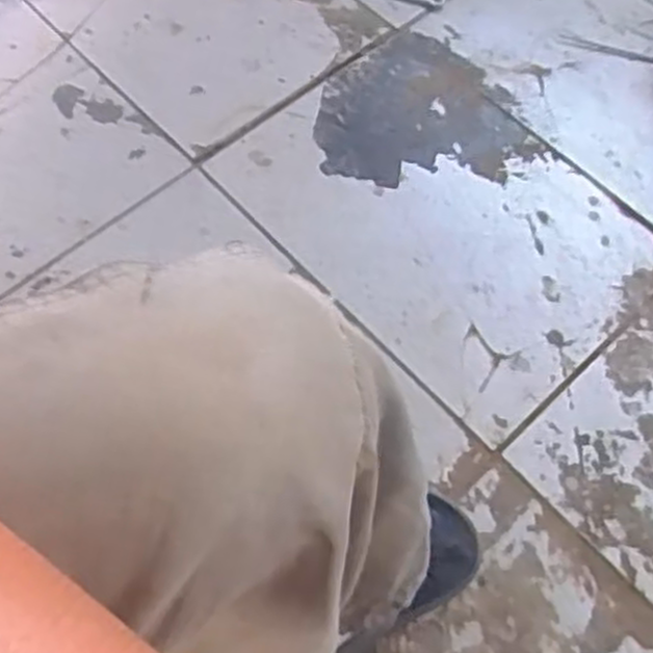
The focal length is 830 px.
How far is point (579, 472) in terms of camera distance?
0.731m

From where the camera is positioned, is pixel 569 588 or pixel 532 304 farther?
pixel 532 304

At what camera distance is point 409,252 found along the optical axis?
2.654 feet

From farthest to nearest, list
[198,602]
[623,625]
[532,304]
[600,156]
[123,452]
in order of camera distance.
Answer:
1. [600,156]
2. [532,304]
3. [623,625]
4. [198,602]
5. [123,452]

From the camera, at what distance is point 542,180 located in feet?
2.855

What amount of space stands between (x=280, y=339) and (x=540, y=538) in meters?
0.542

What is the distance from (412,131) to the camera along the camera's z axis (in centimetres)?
88.3

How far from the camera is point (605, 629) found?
678mm

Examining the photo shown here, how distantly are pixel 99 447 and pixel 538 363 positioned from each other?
0.622 metres

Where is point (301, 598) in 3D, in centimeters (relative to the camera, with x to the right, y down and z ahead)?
(-0.7, 7.5, 24.0)

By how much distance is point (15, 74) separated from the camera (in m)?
0.880

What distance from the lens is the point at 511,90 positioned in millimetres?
908

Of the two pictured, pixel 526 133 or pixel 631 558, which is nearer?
pixel 631 558

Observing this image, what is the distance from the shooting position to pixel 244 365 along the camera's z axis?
213 millimetres

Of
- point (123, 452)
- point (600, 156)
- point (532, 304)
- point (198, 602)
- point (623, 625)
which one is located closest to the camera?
point (123, 452)

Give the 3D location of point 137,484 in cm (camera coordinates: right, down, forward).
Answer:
(-4.5, 3.7, 20.0)

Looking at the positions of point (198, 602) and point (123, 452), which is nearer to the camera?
point (123, 452)

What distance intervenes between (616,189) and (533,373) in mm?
234

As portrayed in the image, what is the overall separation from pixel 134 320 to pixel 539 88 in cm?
80.2

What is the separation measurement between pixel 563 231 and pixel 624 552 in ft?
0.997

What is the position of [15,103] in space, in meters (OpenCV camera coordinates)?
(-0.333, -0.238, 0.855)

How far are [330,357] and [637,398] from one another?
60.4 centimetres

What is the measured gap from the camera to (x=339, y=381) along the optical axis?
230mm
